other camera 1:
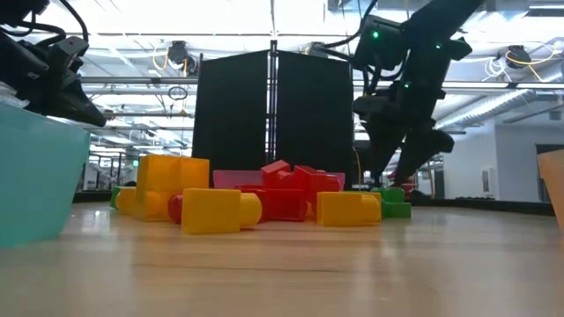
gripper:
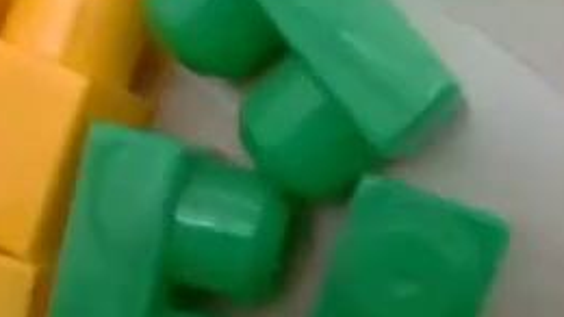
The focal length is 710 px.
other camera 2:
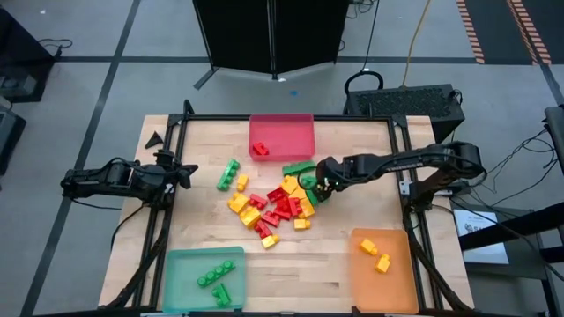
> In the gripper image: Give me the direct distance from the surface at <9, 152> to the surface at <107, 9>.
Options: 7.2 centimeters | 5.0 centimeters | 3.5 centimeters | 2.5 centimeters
3.5 centimeters
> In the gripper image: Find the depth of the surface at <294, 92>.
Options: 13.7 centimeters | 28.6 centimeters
13.7 centimeters
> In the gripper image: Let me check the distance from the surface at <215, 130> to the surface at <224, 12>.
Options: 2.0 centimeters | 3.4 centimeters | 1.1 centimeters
3.4 centimeters
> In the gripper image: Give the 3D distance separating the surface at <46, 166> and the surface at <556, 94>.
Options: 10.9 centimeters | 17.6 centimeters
10.9 centimeters
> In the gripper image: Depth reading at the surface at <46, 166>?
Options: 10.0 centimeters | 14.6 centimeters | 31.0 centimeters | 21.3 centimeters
14.6 centimeters
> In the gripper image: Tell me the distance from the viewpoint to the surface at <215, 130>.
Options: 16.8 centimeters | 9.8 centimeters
16.8 centimeters
